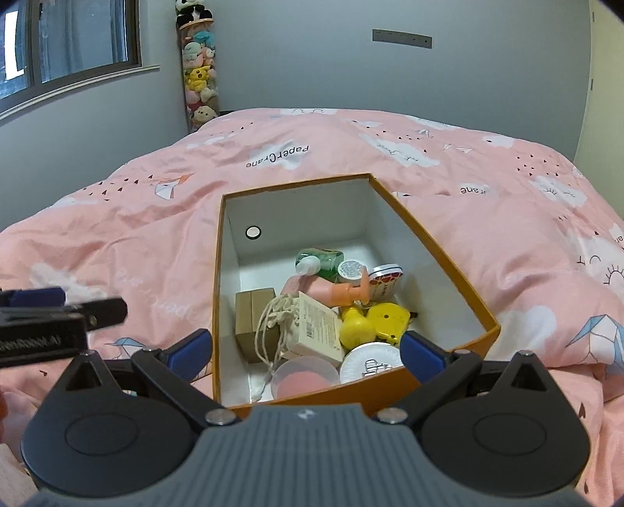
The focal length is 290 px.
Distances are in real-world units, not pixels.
[INFO] the spot at pixel 339,223 to the spot at pixel 506,164 straight line: 0.759 m
[INFO] the spot at pixel 339,223 range from camera: 0.451 m
[INFO] distance from the spot at pixel 390,308 to the spot at pixel 89,95: 1.761 m
[INFO] the spot at pixel 390,308 camera range: 0.331 m
[INFO] d(the spot at pixel 309,182, the spot at pixel 203,344): 0.323 m
[INFO] the spot at pixel 89,95 distance from lens: 1.057 m
[INFO] depth to the spot at pixel 203,344: 0.114 m
[INFO] farther from viewpoint the spot at pixel 506,164 vs the spot at pixel 281,369: the spot at pixel 506,164
